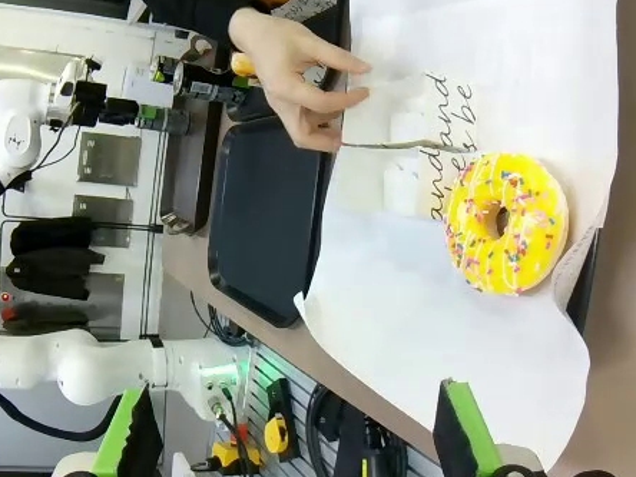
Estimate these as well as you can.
Q: Can you tell how far the white paper box seen at 418,153 is from the camera (mm)? Answer in JSON.
A: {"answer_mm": 412}
Q: Find the distance between the yellow sprinkled donut seen at 507,222 and the white paper box seen at 418,153. (in mm) Answer in JSON.
A: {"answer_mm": 111}
Q: Which is closer to where the photo was taken from, the yellow sprinkled donut seen at 507,222 or point 357,436? Answer in JSON.
A: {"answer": "yellow sprinkled donut seen at 507,222"}
Q: From the camera, how far is point 327,235 (mm)? Answer in JSON.
A: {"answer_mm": 499}
